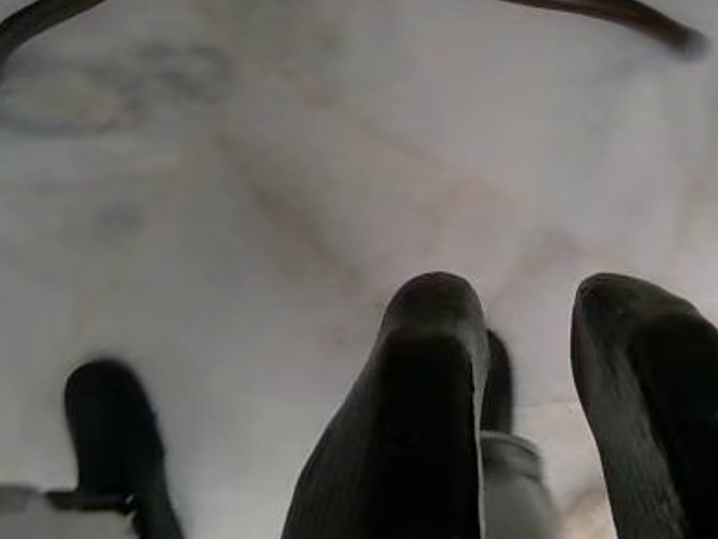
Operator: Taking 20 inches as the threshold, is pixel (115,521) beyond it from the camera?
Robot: Yes.
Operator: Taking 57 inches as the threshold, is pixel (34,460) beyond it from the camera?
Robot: No.
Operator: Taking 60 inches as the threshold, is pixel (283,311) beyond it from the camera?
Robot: No.
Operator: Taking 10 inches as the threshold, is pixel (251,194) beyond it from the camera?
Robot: Yes.
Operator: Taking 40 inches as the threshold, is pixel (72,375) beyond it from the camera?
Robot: No.
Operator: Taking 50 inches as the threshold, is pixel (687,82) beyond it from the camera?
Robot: No.
